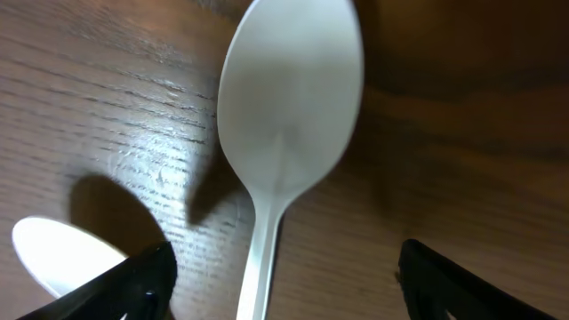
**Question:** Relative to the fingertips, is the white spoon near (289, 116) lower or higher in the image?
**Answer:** higher

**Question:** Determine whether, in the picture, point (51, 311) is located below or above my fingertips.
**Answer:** below

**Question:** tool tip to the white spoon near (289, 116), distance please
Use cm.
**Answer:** 5.0

